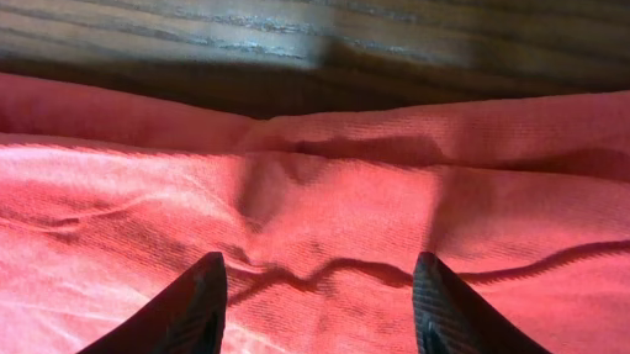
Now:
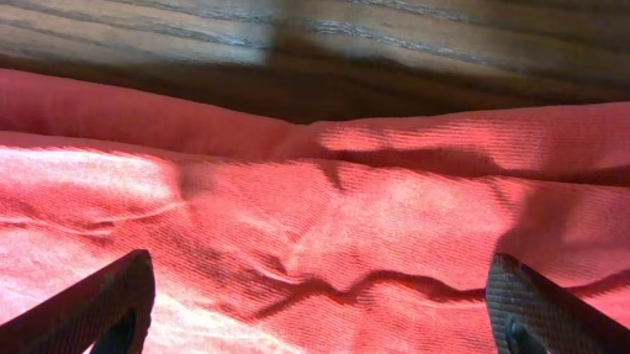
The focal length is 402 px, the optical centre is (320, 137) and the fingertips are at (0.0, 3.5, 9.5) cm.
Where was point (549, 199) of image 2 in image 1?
[491, 186]
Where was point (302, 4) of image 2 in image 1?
[261, 4]
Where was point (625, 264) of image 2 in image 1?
[562, 245]
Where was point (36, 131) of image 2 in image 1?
out of view
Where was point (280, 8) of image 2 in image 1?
[240, 7]
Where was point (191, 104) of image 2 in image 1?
[155, 101]
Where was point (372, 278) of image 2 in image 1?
[332, 266]
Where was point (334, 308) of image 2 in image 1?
[296, 296]
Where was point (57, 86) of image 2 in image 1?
[18, 85]
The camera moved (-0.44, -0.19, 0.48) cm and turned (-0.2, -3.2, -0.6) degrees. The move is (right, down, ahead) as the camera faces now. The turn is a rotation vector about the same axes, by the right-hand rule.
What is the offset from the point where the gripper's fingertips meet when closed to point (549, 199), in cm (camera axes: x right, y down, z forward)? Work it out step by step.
Match in image 1: (491, 186)
Lens distortion: small
Without the rotation = (491, 186) rotated by (0.2, 3.2, 0.6) degrees = (518, 188)
Shift in x = 518 - 549 = -31 px
Pixels from centre = 518 - 320 = 198 px
Depth = (focal length × move right - pixels from centre × move ahead) / shift = (402 × (-0.44) - 198 × 0.48) / (-31) = (-176.88 - 95.04) / (-31) = -271.92 / (-31) = 8.8 cm
Right of the camera = (x - centre x) × depth / focal length = (549 - 320) × 8.8 / 402 = 5.0 cm
Down from the camera = (y - centre y) × depth / focal length = (199 - 137) × 8.8 / 402 = 1.4 cm
Offset = (right, down, depth) - fingertips = (5.0, 1.4, 8.8) - (0.0, 3.5, 9.5) = (5.0, -2.1, -0.7) cm
Is that point where the fingertips would close? no
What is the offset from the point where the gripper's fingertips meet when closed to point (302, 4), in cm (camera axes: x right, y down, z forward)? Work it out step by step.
Match in image 1: (261, 4)
Lens distortion: small
Without the rotation = (261, 4) rotated by (0.2, 3.2, 0.6) degrees = (285, 3)
Shift in x = 285 - 302 = -17 px
Pixels from centre = 285 - 320 = -35 px
Depth = (focal length × move right - pixels from centre × move ahead) / shift = (402 × (-0.44) - (-35) × 0.48) / (-17) = (-176.88 - (-16.8)) / (-17) = -160.08 / (-17) = 9.4 cm
Right of the camera = (x - centre x) × depth / focal length = (302 - 320) × 9.4 / 402 = -0.4 cm
Down from the camera = (y - centre y) × depth / focal length = (4 - 137) × 9.4 / 402 = -3.1 cm
Offset = (right, down, depth) - fingertips = (-0.4, -3.1, 9.4) - (0.0, 3.5, 9.5) = (-0.4, -6.6, -0.1) cm
Is that point where the fingertips would close? no
